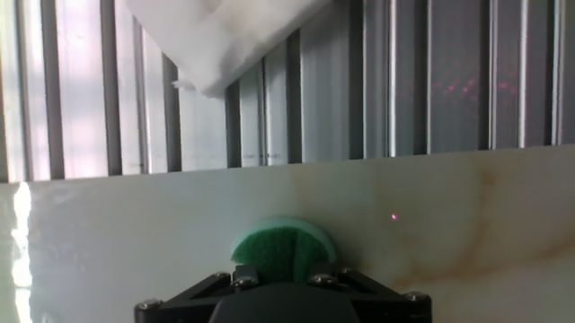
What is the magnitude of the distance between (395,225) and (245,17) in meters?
0.161

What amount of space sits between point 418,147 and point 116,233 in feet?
0.687

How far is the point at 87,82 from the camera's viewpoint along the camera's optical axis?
270mm

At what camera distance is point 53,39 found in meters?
0.269

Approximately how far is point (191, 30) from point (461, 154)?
0.185 m

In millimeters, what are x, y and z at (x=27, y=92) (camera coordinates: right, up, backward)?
(-176, 44, -272)

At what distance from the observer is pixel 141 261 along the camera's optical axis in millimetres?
275

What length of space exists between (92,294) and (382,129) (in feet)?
0.739

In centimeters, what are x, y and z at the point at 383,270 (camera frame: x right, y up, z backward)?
(6.1, -7.5, -27.0)

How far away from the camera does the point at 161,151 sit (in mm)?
271

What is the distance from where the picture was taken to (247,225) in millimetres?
271

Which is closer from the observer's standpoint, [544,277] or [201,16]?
[201,16]

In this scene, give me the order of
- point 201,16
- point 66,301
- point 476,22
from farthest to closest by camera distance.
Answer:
1. point 66,301
2. point 476,22
3. point 201,16

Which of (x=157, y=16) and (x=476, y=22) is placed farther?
(x=476, y=22)

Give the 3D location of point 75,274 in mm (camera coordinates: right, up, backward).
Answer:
(-146, -79, -278)

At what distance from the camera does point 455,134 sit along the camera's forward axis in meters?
0.263

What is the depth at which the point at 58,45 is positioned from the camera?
269 mm

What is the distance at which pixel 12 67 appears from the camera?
27.1 centimetres

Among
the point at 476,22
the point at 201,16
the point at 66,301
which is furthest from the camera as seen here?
the point at 66,301

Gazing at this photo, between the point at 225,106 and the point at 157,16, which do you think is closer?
the point at 157,16

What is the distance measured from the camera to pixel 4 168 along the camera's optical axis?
27.6cm

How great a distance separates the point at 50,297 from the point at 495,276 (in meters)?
0.300

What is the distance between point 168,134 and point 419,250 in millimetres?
183
